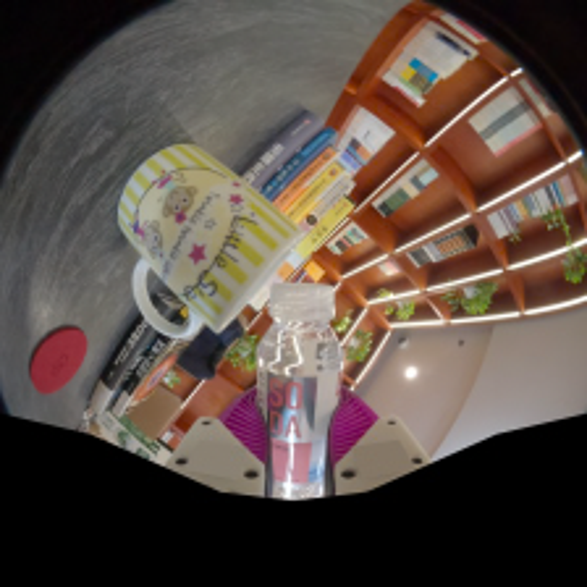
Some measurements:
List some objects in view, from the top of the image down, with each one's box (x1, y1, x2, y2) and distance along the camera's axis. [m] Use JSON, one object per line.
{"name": "book", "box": [335, 107, 396, 165], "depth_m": 1.036}
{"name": "book", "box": [238, 110, 322, 189], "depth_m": 0.184}
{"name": "book", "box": [259, 128, 338, 202], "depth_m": 0.202}
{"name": "yellow striped mug", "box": [118, 144, 301, 338], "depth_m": 0.093}
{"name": "book", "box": [273, 147, 338, 210], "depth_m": 0.232}
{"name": "book", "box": [286, 160, 349, 223], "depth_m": 0.254}
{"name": "book", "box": [372, 160, 438, 218], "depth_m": 1.163}
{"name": "book", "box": [299, 176, 356, 231], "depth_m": 0.271}
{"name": "book", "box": [296, 199, 354, 259], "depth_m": 0.293}
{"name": "green potted plant", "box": [443, 283, 498, 314], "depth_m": 1.273}
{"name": "green potted plant", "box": [385, 301, 414, 322], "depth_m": 2.124}
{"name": "green potted plant", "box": [333, 309, 351, 333], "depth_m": 2.358}
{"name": "green potted plant", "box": [346, 330, 372, 362], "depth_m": 2.342}
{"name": "green potted plant", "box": [225, 333, 259, 372], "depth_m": 2.057}

